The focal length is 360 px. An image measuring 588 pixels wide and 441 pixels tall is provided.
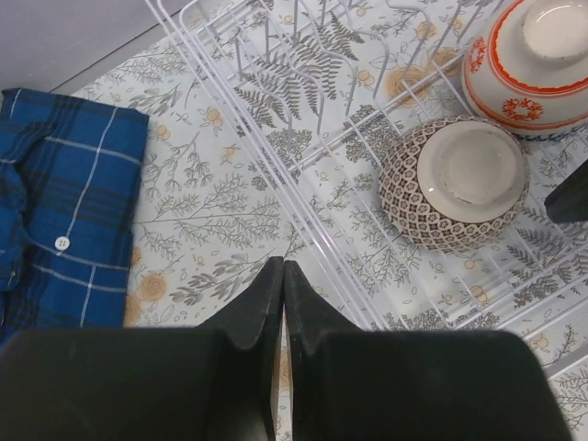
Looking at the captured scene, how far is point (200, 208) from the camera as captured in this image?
1.190ft

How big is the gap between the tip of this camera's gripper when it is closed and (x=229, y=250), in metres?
0.212

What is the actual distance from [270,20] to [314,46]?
55mm

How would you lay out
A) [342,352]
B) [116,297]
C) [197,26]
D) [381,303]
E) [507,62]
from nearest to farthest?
[342,352]
[507,62]
[381,303]
[116,297]
[197,26]

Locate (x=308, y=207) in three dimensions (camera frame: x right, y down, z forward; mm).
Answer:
(21, -16, 345)

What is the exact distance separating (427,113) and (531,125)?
0.288 ft

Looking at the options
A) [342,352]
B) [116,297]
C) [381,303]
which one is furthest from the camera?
[116,297]

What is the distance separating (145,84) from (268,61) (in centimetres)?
13.6

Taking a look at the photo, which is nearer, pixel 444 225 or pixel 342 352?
pixel 342 352

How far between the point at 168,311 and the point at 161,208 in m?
0.105

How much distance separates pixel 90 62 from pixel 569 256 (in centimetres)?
52.5

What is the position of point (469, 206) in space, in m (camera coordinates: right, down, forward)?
(0.126, -0.012, 0.248)

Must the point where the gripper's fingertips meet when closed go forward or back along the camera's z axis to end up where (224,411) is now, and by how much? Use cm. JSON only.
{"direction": "back", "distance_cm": 11.3}

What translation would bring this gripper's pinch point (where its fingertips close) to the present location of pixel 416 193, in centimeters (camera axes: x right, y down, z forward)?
(9.7, -4.0, 11.4)

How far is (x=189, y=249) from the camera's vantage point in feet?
1.183

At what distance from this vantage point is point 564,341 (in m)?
0.303

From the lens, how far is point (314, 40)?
1.187 feet

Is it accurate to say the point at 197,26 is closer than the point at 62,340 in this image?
No

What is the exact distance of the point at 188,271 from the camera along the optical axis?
14.12 inches

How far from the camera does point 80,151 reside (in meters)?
0.357

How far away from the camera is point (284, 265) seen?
0.437 feet

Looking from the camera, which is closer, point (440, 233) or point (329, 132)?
point (440, 233)

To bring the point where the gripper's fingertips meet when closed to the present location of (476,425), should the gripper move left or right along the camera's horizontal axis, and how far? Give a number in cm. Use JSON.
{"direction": "right", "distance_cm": 1.7}

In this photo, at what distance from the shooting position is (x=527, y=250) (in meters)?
0.314

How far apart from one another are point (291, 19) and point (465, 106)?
19.3cm

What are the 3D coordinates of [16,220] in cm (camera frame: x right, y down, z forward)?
(-26.1, -0.4, 34.3)

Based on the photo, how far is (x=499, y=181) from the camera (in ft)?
0.789
